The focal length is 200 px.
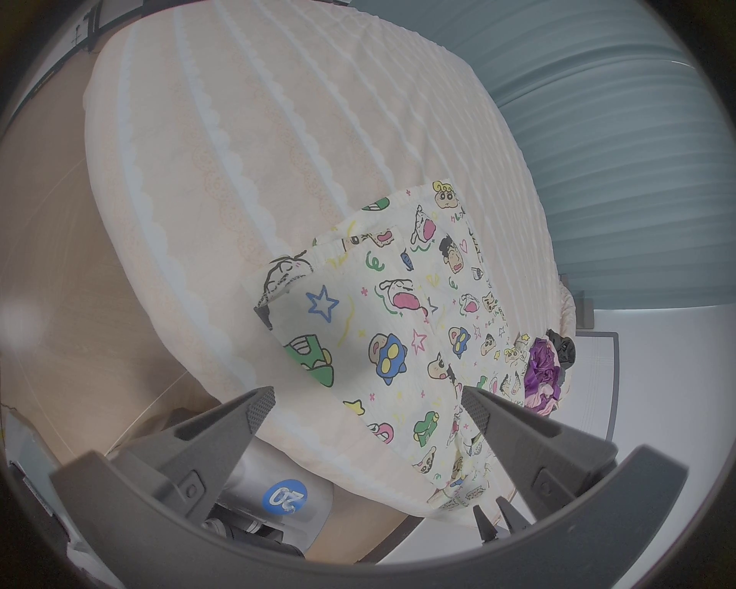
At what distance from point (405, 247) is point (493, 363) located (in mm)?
303

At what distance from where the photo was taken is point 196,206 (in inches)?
4.35

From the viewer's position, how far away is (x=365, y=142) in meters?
0.200

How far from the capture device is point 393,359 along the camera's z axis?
0.608 ft

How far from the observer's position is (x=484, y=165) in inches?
15.33

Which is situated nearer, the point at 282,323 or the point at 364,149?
the point at 282,323

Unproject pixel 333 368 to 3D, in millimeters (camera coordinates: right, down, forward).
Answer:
(-27, 59, 151)

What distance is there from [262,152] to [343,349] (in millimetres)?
182

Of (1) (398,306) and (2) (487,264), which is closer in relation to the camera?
(1) (398,306)

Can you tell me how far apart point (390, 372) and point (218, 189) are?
216 millimetres

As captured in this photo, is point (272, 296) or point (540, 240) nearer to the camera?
point (272, 296)

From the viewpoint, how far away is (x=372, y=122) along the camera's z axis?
208mm

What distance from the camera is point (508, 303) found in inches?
15.45

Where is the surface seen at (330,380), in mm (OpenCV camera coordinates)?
(-29, 69, 150)

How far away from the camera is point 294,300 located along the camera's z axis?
13.1 centimetres

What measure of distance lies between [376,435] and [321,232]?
198 mm

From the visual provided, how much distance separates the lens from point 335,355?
0.152 m

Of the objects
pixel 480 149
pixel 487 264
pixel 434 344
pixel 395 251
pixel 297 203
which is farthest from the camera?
pixel 480 149

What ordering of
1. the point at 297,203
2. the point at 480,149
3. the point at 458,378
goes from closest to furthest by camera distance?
1. the point at 297,203
2. the point at 458,378
3. the point at 480,149

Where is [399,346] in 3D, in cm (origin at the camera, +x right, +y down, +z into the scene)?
(3.2, 5.1, 19.0)

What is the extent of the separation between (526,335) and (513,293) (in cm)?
11.2

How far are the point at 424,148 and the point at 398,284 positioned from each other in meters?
0.232

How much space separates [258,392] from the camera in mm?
82
